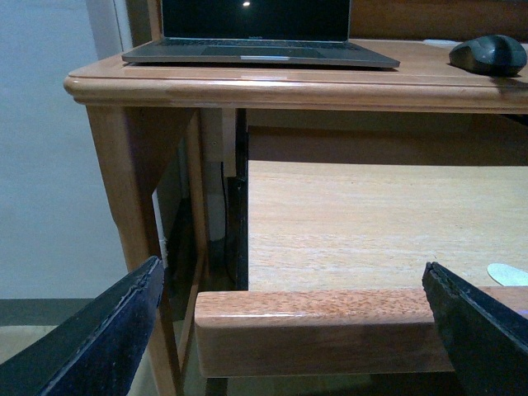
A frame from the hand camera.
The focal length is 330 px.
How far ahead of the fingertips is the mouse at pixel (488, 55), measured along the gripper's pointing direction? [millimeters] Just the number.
314
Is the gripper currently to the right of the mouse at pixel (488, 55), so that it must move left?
No.
